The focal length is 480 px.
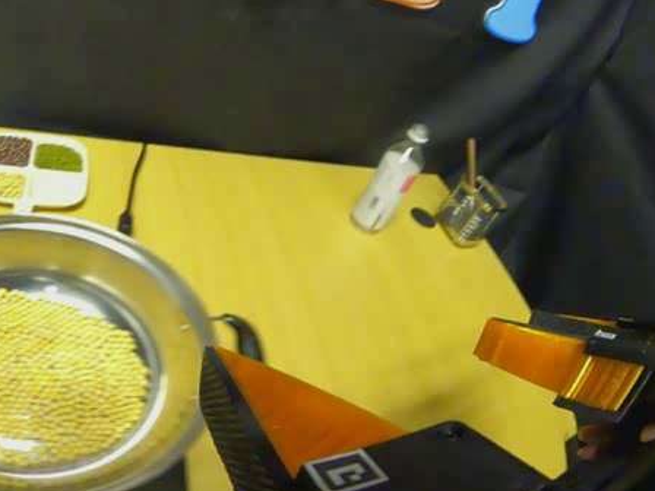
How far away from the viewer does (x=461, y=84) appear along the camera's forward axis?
77.7cm

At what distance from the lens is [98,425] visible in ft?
1.029

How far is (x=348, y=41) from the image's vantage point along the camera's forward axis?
62.9 centimetres

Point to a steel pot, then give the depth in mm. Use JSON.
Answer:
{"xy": [28, 266], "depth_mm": 353}

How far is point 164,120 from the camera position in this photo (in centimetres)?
62.9

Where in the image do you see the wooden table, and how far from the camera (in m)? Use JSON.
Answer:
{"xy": [306, 266], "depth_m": 0.636}

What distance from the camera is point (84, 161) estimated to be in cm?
56.2

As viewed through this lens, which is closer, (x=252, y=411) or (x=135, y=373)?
(x=252, y=411)

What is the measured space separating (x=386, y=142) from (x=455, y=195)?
6.46 inches

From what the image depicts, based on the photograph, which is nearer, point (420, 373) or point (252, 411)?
point (252, 411)

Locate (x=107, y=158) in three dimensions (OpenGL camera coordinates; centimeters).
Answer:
(-31.3, 14.1, -60.3)

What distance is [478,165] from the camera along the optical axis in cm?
98.2

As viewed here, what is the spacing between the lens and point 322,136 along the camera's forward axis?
2.499ft

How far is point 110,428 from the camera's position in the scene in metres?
0.317

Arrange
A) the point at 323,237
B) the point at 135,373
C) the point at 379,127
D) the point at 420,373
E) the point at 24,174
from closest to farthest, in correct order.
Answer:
the point at 135,373, the point at 24,174, the point at 420,373, the point at 323,237, the point at 379,127

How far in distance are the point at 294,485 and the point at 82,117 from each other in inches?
25.59

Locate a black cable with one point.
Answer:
(132, 186)

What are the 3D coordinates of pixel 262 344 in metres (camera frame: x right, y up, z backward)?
(-0.064, -0.123, -0.513)

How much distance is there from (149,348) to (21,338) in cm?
11.1

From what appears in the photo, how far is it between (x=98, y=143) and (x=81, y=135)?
31 mm
